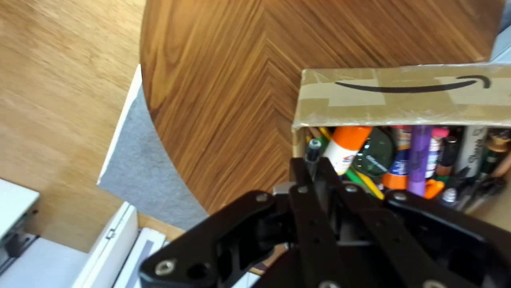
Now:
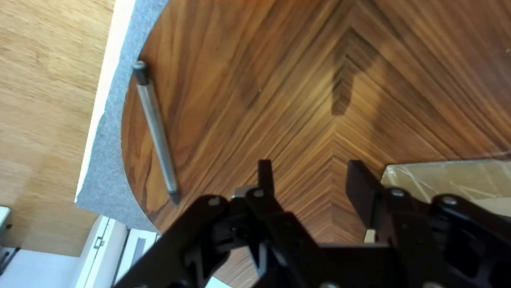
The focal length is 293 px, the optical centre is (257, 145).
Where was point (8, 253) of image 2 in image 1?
[28, 238]
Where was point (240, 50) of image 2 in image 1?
out of view
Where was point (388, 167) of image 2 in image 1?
[303, 70]
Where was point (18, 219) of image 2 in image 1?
[44, 206]
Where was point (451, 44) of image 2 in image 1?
out of view
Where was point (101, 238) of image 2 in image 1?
[113, 230]
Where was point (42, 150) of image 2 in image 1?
[78, 141]
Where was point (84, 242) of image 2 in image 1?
[96, 239]
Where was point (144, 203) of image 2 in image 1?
[149, 100]
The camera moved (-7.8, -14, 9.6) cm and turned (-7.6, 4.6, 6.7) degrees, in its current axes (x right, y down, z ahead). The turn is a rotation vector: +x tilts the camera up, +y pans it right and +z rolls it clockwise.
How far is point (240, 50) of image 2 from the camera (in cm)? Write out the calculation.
Same point in image 1: out of view, so can't triangulate
Estimated depth ≈ 14.7 cm
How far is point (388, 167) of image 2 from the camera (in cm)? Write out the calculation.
Same point in image 1: (303, 70)
Lens distortion: small
With the camera's turn undone = (303, 70) rotated by (7.6, -4.6, -6.7) degrees = (269, 24)
Shift in y = 24 - 167 = -143 px
Pixels from centre = 24 - 145 = -121 px
Depth = (focal length × move down - pixels from centre × move ahead) / shift = (293 × (-14) - (-121) × 9.6) / (-143) = (-4102 - (-1161.6)) / (-143) = -2940.4 / (-143) = 20.6 cm
